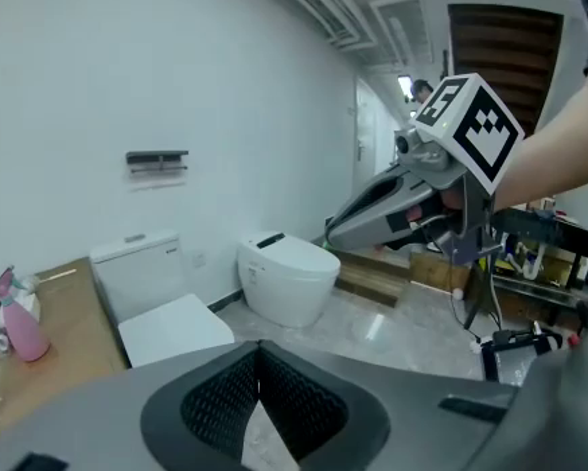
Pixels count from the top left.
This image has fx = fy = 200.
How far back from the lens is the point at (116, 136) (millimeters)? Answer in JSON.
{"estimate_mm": 665}
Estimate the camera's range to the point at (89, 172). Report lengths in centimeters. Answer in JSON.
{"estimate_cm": 60.2}
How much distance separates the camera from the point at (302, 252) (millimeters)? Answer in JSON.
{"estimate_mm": 1299}
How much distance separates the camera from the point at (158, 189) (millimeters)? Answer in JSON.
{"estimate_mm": 891}
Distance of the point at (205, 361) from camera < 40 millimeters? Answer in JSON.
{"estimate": false}
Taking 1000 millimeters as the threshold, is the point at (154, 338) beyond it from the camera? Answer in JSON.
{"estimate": false}
